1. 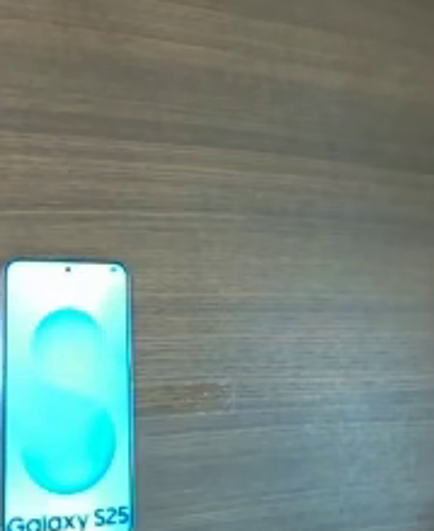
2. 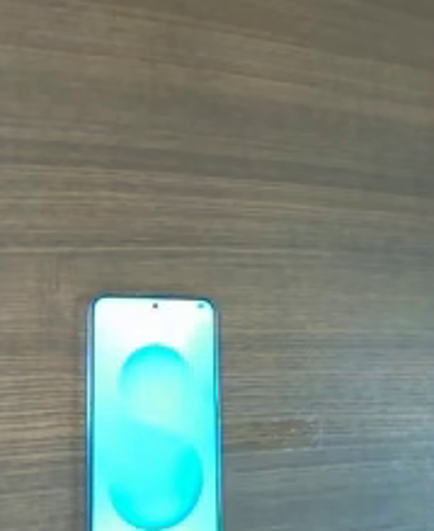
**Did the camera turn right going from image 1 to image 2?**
no

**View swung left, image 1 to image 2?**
yes

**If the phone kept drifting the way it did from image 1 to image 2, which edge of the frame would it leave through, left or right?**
right

